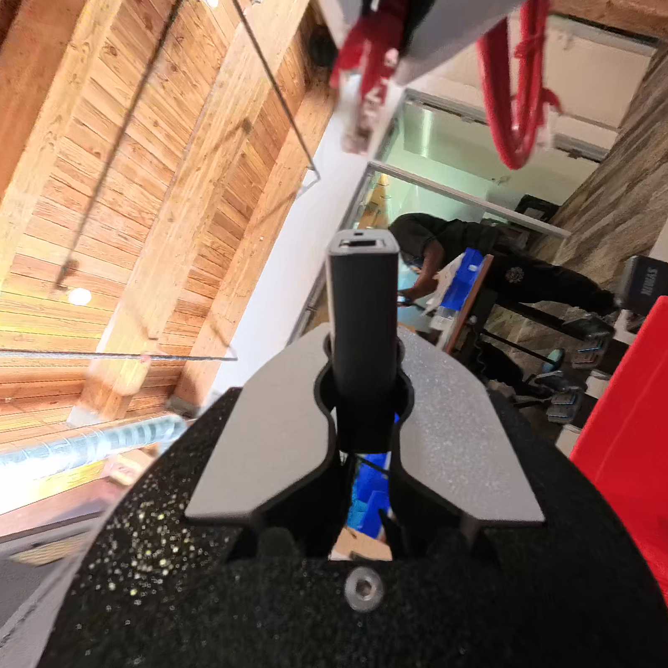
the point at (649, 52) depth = 12 feet
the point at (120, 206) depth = 9 feet
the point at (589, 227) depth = 10 feet
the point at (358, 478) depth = 7 feet
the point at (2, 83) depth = 6 feet
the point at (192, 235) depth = 10 feet
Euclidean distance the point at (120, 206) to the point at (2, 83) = 3 feet
